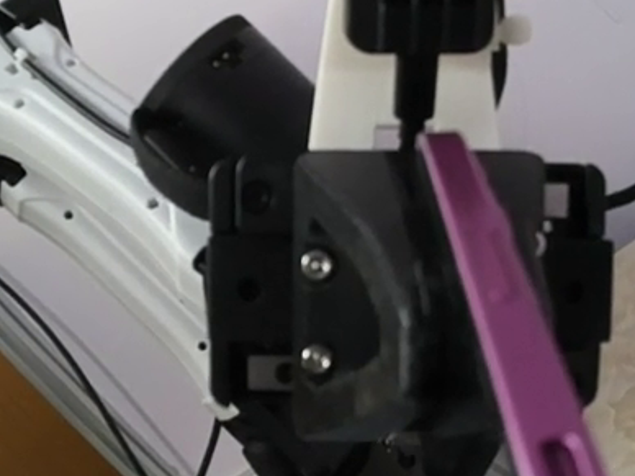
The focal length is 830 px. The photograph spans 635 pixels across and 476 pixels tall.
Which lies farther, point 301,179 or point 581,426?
point 301,179

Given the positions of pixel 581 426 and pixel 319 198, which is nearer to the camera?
pixel 581 426

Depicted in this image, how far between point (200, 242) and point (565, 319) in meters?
0.180

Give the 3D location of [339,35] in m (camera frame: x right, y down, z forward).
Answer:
(0.006, -0.052, 0.210)

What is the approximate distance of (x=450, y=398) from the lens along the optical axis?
122 millimetres

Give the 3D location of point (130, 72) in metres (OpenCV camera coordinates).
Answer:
(-0.153, -0.135, 0.665)

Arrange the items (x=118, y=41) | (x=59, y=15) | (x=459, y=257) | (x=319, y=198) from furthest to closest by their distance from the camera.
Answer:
(x=118, y=41), (x=59, y=15), (x=319, y=198), (x=459, y=257)

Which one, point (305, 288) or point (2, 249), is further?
point (2, 249)

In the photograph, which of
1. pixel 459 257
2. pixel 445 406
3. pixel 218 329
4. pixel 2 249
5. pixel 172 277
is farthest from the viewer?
pixel 2 249

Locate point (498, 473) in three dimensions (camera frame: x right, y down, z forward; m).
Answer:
(0.118, 0.153, 0.526)

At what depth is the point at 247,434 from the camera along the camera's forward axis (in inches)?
19.09

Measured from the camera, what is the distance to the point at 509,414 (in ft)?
0.239

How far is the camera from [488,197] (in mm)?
115

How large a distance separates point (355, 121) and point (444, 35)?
0.124 feet

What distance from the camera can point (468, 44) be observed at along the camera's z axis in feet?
0.613

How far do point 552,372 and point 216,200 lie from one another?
0.131 metres

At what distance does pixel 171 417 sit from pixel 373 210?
2.164 feet

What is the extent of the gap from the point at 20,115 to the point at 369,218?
288 mm

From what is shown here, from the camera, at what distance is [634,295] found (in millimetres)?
583

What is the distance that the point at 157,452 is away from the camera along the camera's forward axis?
30.81 inches

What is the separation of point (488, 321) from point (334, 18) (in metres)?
0.138

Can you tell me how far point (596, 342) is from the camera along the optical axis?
205 mm

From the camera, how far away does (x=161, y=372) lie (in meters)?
0.752
